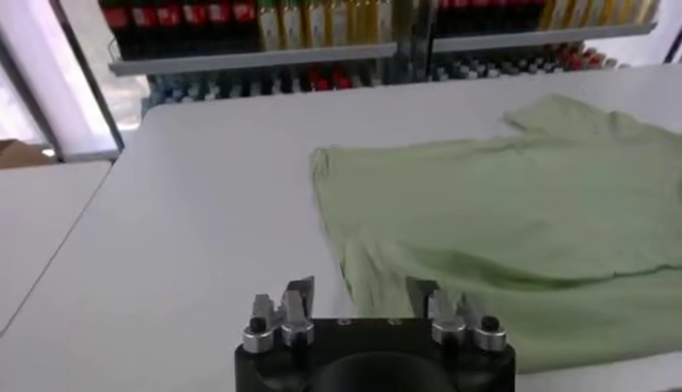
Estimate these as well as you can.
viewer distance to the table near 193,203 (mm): 424
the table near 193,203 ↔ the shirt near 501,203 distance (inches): 14.4
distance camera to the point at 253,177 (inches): 18.3
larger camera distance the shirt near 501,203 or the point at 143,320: shirt near 501,203
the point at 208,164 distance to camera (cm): 49.0
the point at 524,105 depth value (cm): 62.2
